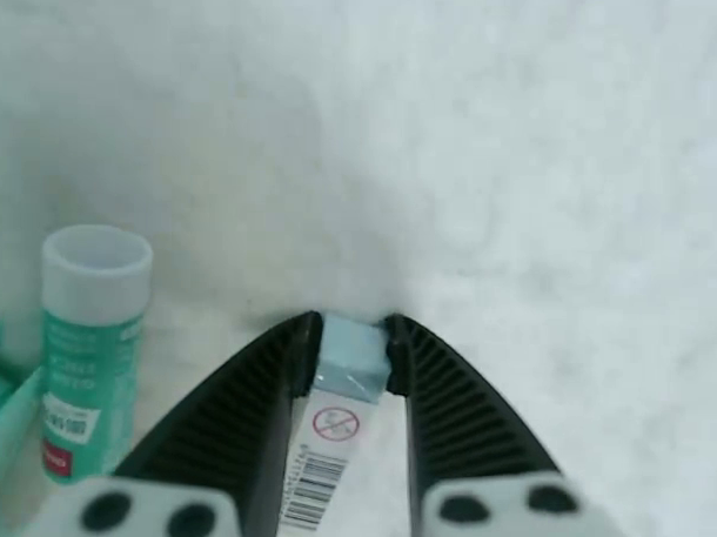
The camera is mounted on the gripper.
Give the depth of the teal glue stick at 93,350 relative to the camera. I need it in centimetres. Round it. 13 centimetres.
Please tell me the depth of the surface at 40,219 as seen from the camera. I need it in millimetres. 139 millimetres.
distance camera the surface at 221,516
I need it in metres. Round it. 0.08 metres.
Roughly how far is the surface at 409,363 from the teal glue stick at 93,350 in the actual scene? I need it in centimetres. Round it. 8 centimetres.
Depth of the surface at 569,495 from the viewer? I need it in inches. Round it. 3 inches.
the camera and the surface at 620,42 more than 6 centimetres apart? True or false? True.
